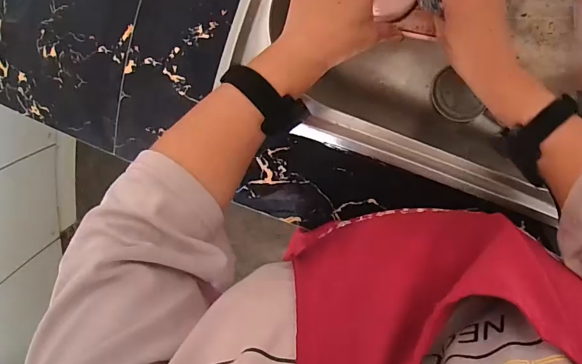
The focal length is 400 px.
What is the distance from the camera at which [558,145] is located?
26.7 cm

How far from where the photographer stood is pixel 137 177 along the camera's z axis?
268 mm

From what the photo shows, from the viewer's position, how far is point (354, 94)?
0.552m

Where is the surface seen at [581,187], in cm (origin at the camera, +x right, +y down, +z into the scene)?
(21.5, 0.2, 24.2)

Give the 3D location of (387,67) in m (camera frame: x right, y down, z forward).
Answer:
(0.134, -0.169, 0.557)

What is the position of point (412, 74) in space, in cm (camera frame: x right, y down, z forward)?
(17.0, -16.0, 54.9)

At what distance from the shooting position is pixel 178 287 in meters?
0.261

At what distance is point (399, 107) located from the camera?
54.4 cm

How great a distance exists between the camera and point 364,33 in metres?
0.335

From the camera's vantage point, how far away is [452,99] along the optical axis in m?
0.509

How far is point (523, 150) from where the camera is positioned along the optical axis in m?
0.335

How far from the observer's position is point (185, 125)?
11.65 inches
